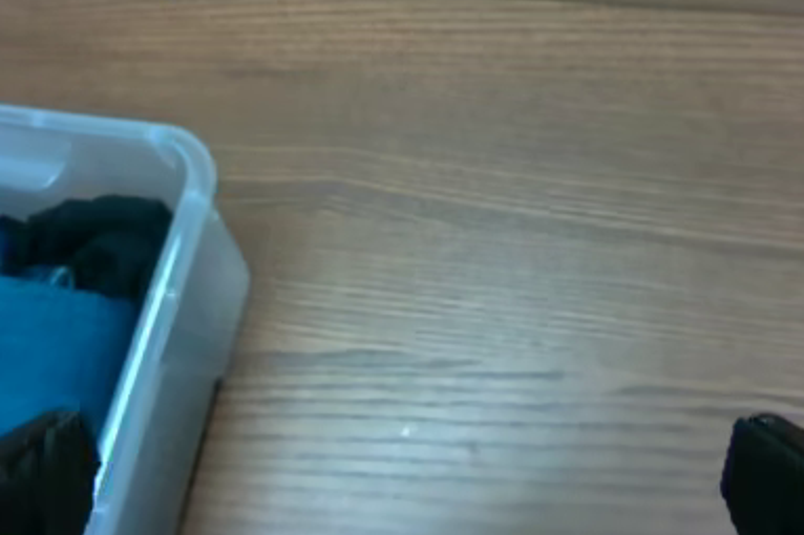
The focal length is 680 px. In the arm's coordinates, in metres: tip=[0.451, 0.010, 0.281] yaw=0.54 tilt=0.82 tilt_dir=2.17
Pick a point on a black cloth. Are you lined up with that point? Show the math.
Black cloth: at (95, 236)
Spot straight below the gripper: (441, 472)
Offset right in the picture ≈ -0.169 m
Offset up in the picture ≈ 0.106 m
Picture right, in the arm's axes = (cos(yaw), sin(yaw)) = (cos(0.54), sin(0.54)) = (0.858, 0.514)
Picture up, in the arm's axes = (-sin(yaw), cos(yaw)) = (-0.514, 0.858)
Move = offset right × picture right + offset up × picture up = -0.169 × (0.858, 0.514) + 0.106 × (-0.514, 0.858) = (-0.199, 0.004) m
New position = tip + move = (0.451, 0.010) + (-0.199, 0.004) = (0.252, 0.014) m
Distance to move = √((-0.199)² + 0.004²) = 0.199 m
Lined up (within 0.02 m)? 0.199 ≥ 0.02, so no
